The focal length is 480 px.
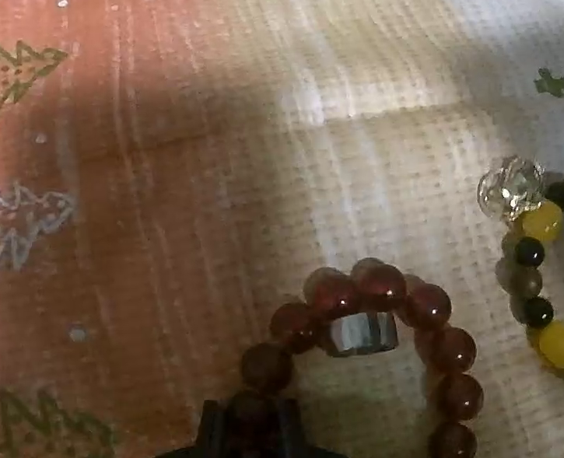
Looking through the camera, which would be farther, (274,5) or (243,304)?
(274,5)

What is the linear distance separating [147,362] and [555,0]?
0.219 metres

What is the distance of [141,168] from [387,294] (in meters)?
0.078

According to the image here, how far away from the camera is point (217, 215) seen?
0.132 metres

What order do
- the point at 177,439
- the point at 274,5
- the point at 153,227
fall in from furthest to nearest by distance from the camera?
the point at 274,5, the point at 153,227, the point at 177,439

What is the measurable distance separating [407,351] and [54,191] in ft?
0.364

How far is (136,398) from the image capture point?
0.364ft

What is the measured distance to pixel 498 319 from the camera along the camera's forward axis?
124mm

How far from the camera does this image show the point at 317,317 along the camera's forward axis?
0.388ft

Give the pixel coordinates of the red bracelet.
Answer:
(397, 365)

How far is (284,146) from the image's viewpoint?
0.140 m

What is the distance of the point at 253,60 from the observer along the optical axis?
152mm

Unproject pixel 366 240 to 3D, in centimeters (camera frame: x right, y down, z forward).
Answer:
(2.3, 0.3, 13.0)

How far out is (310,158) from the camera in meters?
0.139

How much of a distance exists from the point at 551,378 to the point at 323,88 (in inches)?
4.38

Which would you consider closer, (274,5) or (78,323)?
(78,323)

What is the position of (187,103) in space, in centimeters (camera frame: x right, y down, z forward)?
(-2.9, -4.0, 14.5)

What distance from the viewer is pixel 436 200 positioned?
13.5cm
